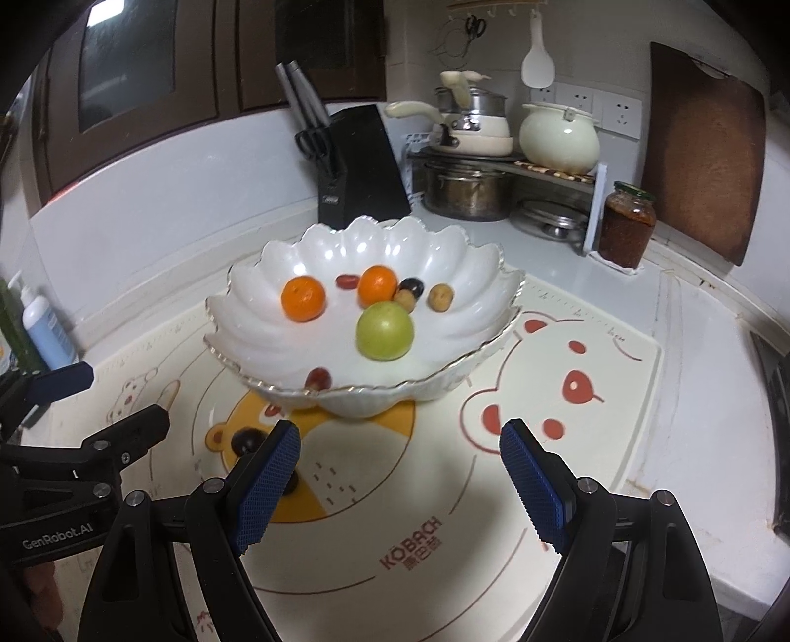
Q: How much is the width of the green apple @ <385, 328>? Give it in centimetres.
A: 4.7
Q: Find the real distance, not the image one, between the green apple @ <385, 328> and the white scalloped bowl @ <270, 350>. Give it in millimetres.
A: 115
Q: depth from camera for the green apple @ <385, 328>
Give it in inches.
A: 9.4
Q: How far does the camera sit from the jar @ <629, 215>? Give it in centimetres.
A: 36.0
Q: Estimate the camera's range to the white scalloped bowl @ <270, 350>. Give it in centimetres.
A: 26.7
